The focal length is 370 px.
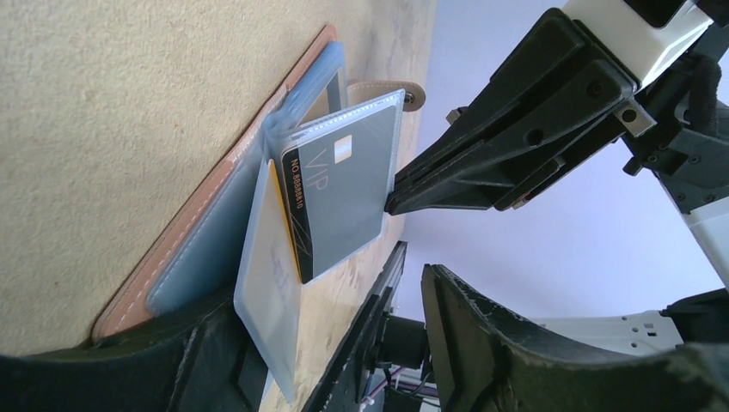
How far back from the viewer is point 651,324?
0.397 m

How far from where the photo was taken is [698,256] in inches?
25.10

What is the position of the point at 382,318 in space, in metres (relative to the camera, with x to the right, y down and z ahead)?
(0.018, 0.147, 0.491)

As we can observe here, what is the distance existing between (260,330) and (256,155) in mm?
56

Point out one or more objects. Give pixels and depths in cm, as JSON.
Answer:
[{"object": "grey card", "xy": [339, 202], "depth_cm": 15.9}, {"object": "table", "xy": [129, 103], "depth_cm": 7.5}]

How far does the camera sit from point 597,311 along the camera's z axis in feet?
2.290

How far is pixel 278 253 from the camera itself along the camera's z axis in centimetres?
13.1

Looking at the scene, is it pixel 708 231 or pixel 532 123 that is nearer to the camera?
pixel 532 123

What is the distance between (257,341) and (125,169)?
0.060 metres

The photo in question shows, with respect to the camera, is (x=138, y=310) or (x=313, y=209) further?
(x=313, y=209)

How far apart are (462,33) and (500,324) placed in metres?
0.700

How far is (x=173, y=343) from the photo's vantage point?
0.228 feet

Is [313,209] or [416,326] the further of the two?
[416,326]

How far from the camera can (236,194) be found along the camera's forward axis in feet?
0.382

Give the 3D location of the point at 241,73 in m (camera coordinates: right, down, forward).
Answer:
(-0.038, -0.039, 0.108)

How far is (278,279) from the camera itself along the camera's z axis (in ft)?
0.428

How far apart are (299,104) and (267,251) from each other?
56mm

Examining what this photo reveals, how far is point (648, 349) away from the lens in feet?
1.240
